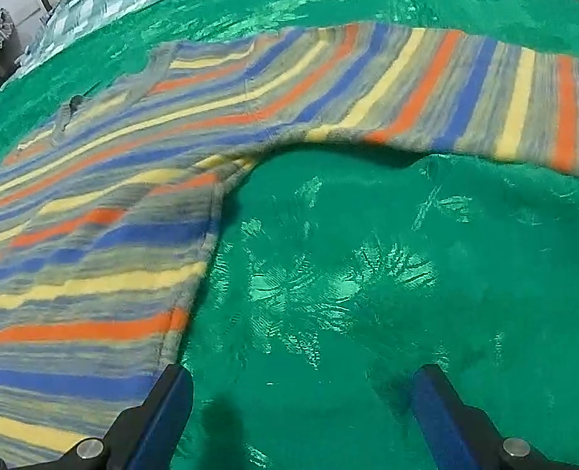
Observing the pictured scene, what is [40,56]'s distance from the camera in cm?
122.6

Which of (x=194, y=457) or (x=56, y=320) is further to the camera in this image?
(x=56, y=320)

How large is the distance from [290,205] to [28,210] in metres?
0.25

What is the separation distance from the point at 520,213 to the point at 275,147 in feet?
0.42

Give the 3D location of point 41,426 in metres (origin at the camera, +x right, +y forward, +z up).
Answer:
(-0.117, 0.133, -0.086)

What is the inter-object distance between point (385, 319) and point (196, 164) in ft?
0.47

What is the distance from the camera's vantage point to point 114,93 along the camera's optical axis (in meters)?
0.36

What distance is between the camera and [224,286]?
6.15 inches

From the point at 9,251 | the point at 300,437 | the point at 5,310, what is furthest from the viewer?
the point at 9,251

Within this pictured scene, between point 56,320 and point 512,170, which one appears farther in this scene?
point 56,320

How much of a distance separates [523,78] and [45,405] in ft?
1.00

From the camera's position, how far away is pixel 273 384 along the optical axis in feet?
0.40

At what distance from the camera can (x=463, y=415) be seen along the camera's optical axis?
0.251 ft

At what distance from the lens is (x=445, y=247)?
0.440 feet

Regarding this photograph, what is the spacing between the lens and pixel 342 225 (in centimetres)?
15.7

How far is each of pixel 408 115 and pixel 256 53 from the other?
0.551 ft

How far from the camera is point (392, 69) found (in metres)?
0.22

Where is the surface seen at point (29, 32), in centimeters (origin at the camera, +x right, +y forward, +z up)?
(-160.3, 170.6, 130.1)

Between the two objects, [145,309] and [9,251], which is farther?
[9,251]

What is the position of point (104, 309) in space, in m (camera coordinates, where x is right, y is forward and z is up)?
(-0.089, 0.166, -0.034)

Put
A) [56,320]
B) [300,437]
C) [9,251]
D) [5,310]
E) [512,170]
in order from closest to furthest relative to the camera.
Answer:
[300,437], [512,170], [56,320], [5,310], [9,251]

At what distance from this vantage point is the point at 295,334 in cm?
13.2

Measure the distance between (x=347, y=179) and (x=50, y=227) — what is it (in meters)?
0.21
